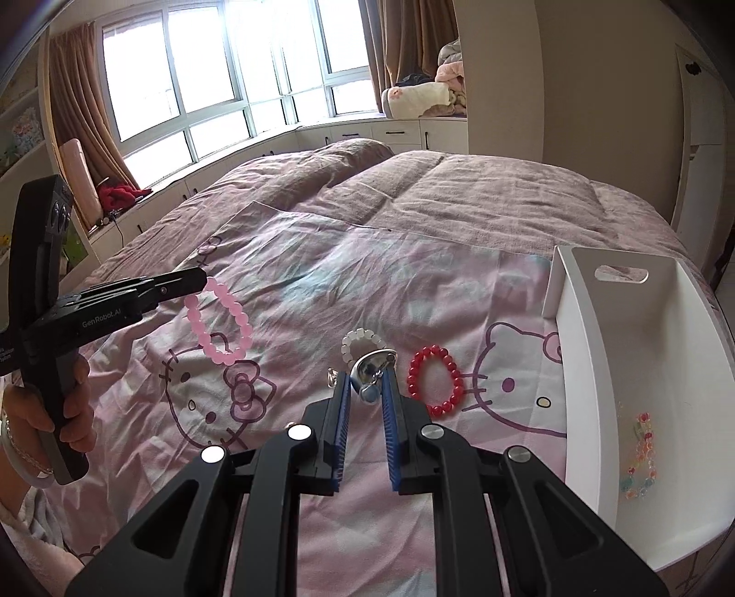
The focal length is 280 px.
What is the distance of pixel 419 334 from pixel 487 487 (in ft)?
0.813

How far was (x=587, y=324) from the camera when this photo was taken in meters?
0.162

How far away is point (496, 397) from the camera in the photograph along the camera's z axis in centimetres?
23.7

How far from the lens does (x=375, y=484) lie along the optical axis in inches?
8.25

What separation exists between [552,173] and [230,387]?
0.885m

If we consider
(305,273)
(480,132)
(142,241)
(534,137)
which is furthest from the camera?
(480,132)

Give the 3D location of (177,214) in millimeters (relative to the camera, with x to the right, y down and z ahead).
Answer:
(-738, -353, 876)

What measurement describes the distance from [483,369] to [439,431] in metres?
0.209

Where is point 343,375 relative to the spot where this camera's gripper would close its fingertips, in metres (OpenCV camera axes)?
(-0.011, -0.007, -0.013)

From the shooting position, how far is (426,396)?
26.2 centimetres

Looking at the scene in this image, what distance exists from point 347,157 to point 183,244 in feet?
1.752

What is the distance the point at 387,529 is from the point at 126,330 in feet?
1.516

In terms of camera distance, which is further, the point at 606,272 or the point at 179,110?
the point at 179,110

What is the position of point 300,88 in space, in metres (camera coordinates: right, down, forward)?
(-0.691, -2.247, 2.226)

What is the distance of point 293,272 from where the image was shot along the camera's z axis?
411mm

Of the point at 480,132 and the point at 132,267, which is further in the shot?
the point at 480,132

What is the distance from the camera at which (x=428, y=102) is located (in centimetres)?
135.1

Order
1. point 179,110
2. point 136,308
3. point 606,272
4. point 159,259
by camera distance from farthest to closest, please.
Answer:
point 179,110 > point 159,259 > point 606,272 > point 136,308

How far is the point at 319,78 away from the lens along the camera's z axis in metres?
2.068

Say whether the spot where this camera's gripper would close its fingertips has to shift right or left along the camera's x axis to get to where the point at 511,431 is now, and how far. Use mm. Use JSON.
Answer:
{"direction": "right", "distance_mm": 127}

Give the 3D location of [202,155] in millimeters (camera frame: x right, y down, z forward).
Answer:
(-1432, -1302, 1889)

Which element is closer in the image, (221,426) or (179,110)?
(221,426)

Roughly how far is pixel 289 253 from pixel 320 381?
23.2 centimetres

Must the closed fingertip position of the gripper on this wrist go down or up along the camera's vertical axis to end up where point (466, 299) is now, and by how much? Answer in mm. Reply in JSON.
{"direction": "up", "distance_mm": 44}

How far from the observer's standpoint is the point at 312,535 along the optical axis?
0.583 ft

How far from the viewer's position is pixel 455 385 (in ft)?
0.855

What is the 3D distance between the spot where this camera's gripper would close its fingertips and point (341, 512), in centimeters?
15.7
